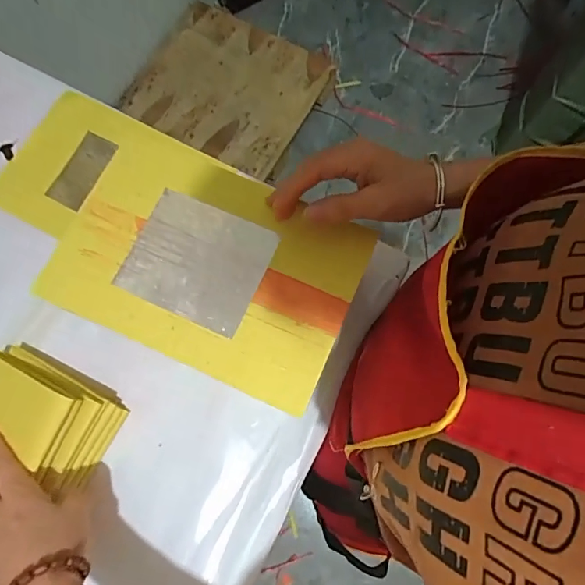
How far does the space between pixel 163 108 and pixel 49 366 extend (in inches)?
51.96

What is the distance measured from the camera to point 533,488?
16.0 cm

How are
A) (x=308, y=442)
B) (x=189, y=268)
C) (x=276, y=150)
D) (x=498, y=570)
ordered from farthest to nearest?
1. (x=276, y=150)
2. (x=308, y=442)
3. (x=189, y=268)
4. (x=498, y=570)

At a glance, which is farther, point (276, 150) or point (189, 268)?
point (276, 150)

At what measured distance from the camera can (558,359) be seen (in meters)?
0.176

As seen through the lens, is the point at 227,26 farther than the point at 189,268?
Yes

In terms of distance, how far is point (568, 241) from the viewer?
195 millimetres

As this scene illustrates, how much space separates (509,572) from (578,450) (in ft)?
0.167

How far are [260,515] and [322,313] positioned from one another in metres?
0.215

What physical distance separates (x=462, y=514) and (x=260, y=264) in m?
0.229

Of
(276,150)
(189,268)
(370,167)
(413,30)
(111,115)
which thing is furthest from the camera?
(413,30)

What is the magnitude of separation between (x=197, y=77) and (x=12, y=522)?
4.748 ft

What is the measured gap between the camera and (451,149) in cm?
163.0

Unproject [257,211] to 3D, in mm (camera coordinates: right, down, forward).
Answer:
(-28, -65, 367)

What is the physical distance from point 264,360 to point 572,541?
0.737 feet

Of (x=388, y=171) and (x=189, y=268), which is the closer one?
(x=388, y=171)

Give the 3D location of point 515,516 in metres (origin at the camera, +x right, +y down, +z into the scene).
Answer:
(0.080, 0.081, 0.161)

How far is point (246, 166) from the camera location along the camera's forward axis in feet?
4.732

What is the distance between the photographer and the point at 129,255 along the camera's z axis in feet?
1.171

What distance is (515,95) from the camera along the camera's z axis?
1687mm

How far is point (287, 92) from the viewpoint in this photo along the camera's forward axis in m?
1.527

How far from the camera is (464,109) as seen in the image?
1627 millimetres

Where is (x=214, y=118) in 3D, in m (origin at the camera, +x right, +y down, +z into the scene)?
(-0.258, -0.572, 1.506)
